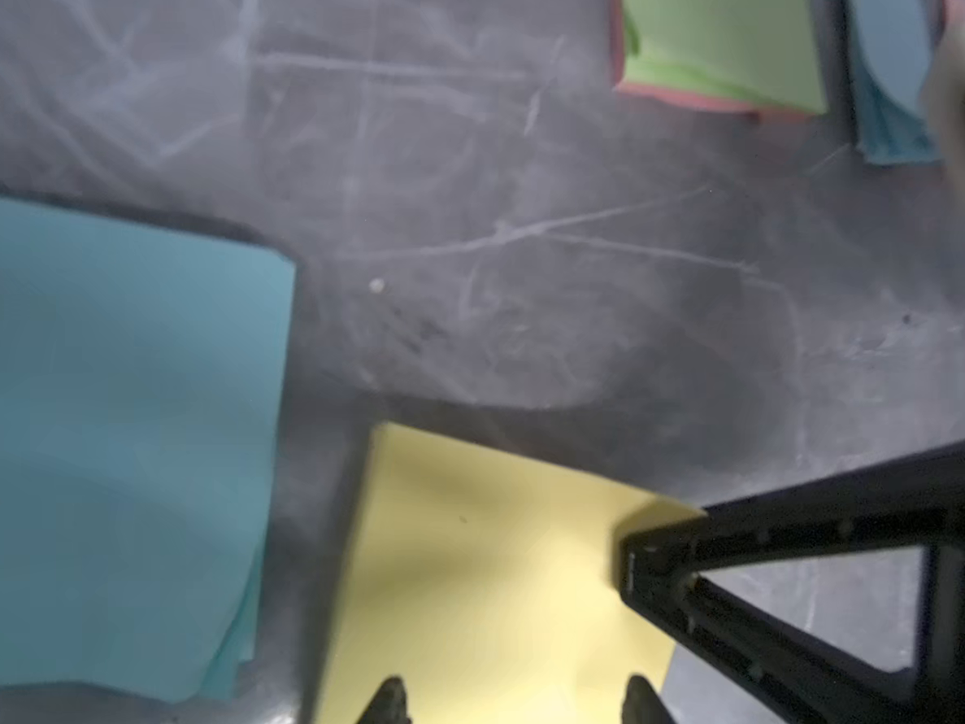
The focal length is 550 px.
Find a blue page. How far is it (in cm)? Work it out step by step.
Position in the image: (43, 543)
Opposite edges: (32, 204), (32, 682)
Span in pixels = 682 - 204 = 478 px
True span ≈ 7.6 cm
Depth = focal length * true span / span in pixels = 550 * 7.6 / 478 = 8.7 cm
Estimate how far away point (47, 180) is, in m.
0.09
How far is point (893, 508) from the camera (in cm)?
8.7
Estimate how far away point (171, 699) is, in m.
0.10
